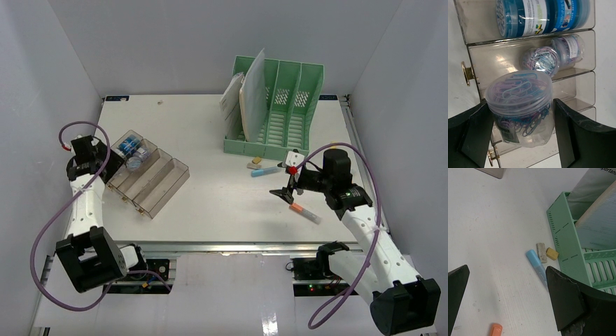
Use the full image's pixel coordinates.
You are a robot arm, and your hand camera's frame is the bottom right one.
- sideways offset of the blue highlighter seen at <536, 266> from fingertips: Right: 6.5 cm
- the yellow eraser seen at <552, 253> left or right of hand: Right
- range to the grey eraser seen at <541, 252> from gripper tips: 22.7 cm
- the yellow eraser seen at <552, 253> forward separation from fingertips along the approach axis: 15.2 cm
